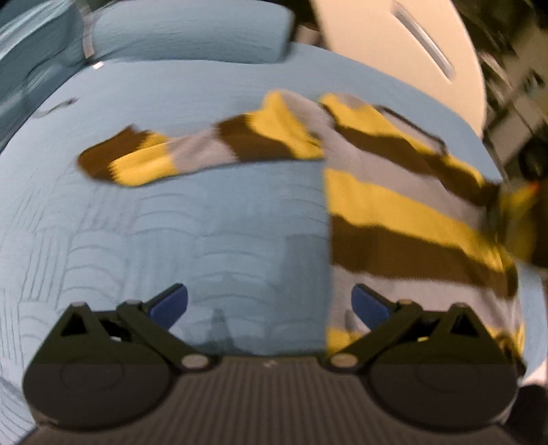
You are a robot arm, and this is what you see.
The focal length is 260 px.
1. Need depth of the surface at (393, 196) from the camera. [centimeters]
31.3 cm
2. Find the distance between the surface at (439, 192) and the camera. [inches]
14.1 in
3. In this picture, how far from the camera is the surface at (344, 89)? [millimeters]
452 mm
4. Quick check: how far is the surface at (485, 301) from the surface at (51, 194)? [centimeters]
61.3 cm
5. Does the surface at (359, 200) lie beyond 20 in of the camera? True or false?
false
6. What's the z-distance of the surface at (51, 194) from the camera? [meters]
0.223 m
